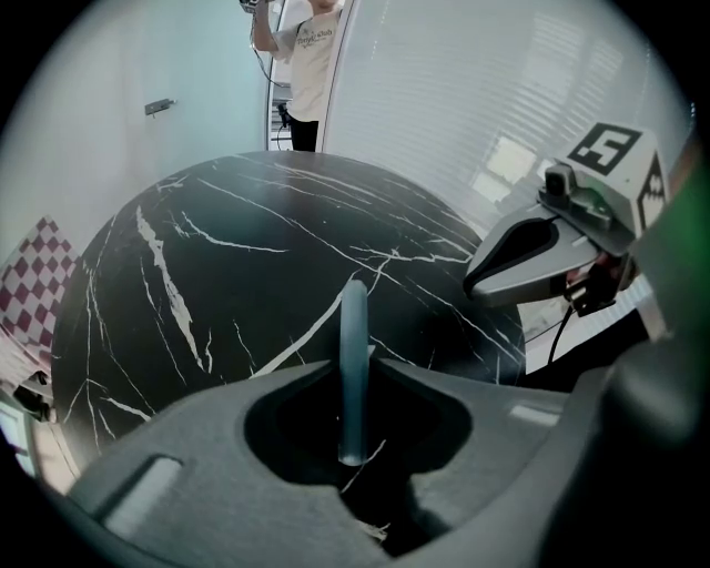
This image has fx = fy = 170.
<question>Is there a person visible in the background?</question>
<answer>Yes, a person is standing in the background.</answer>
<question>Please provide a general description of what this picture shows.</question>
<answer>A gripper holds a slim, bluish, elongated object over a round, dark, marble-patterned table, with a second gripper on the right and a person standing in the background.</answer>
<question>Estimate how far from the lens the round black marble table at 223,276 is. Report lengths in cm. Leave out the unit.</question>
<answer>14</answer>
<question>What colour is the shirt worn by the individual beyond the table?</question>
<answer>White or cream.</answer>
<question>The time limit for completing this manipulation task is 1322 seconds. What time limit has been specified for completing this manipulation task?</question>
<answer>The specified time limit is 1322 seconds.</answer>
